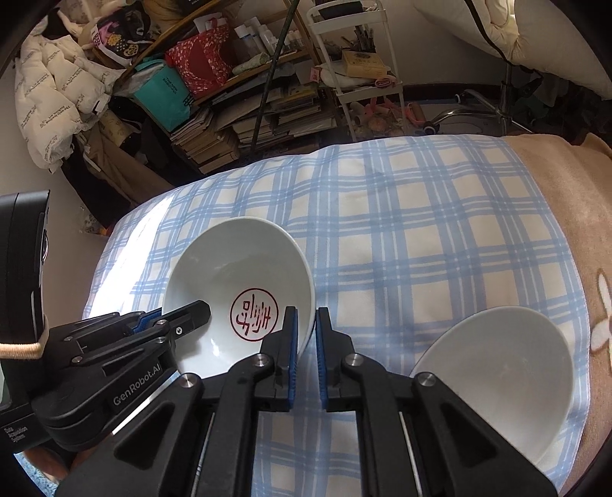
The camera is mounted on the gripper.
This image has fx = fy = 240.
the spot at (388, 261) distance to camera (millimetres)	177
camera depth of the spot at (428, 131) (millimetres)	739
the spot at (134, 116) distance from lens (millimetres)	738
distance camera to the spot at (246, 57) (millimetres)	626
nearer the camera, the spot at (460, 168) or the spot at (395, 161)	spot at (460, 168)
